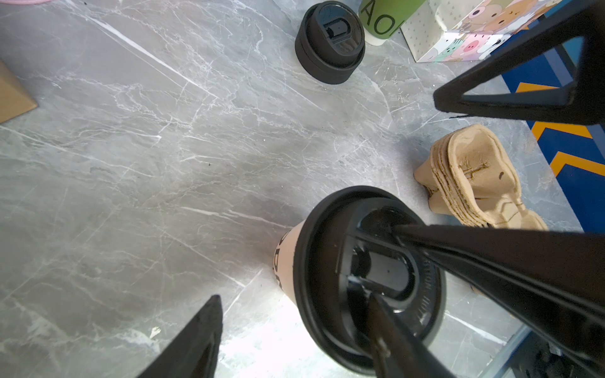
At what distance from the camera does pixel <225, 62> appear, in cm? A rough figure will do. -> About 24 centimetres.
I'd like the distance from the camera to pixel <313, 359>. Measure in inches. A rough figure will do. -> About 8 inches.
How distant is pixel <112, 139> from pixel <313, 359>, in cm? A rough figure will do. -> About 26 centimetres.
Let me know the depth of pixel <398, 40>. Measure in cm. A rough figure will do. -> About 37 centimetres.
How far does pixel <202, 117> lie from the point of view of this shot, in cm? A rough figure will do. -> About 22 centimetres.
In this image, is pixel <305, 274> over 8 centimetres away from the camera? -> Yes.
